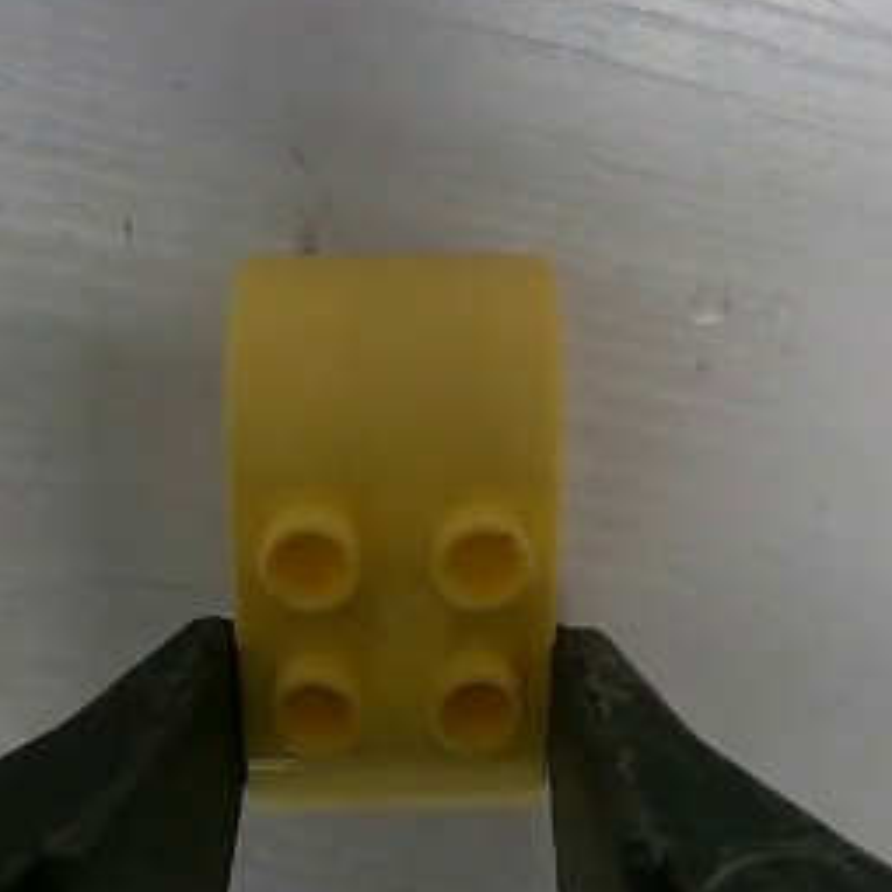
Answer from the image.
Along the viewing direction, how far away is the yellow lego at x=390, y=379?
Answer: 12.7cm
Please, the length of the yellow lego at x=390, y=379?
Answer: 5.5cm
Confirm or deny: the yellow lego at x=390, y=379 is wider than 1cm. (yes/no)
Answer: Yes
